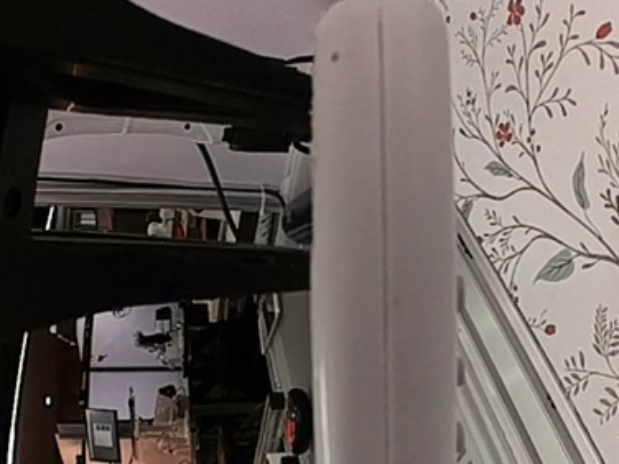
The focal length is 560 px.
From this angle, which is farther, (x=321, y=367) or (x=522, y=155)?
(x=522, y=155)

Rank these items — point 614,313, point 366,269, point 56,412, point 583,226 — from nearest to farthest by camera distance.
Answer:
point 366,269 < point 614,313 < point 583,226 < point 56,412

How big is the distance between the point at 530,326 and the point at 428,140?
25.7 centimetres

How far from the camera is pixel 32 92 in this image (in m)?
0.113

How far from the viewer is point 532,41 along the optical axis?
0.293 metres

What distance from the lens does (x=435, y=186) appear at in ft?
0.196

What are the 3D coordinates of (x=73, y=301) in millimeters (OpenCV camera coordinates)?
(-35, 10, 77)

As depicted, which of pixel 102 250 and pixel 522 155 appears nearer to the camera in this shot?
pixel 102 250

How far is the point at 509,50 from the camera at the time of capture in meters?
0.316

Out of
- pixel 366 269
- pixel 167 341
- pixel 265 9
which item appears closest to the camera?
pixel 366 269

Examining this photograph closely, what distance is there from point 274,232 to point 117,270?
2.695ft

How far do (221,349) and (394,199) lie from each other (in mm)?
3846

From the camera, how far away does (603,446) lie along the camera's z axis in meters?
0.223

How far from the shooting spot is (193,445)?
123.21 inches

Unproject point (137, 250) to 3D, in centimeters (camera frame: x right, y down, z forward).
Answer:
(-2.6, 0.3, 8.1)

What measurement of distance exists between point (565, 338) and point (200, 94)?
0.764 ft

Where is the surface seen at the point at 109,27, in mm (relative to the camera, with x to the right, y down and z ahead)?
(-30, -30, 75)

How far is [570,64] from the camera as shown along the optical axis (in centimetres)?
26.2

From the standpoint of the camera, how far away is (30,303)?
0.244 feet

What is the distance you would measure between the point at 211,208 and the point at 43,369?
4153 mm

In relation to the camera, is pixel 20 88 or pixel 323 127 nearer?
pixel 323 127

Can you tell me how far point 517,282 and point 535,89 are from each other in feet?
0.360

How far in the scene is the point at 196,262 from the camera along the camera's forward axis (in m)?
0.086
